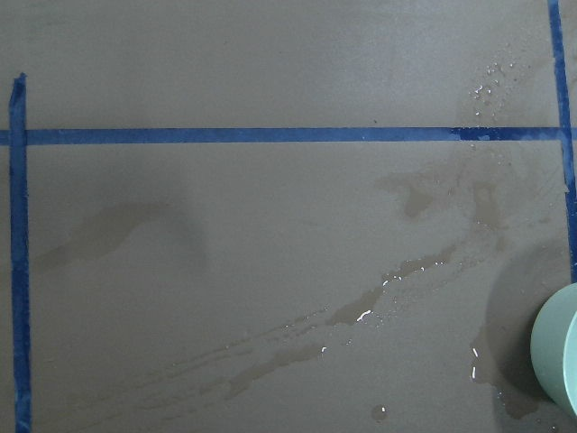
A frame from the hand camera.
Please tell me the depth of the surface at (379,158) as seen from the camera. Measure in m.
The depth is 0.304 metres.

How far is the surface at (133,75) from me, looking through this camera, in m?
0.278 metres, roughly.

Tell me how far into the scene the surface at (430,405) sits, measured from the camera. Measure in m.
0.302 metres.

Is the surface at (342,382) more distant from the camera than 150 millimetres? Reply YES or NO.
YES

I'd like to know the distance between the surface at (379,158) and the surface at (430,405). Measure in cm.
My estimate is 18.2 centimetres.

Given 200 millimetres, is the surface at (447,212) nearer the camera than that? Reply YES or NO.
NO

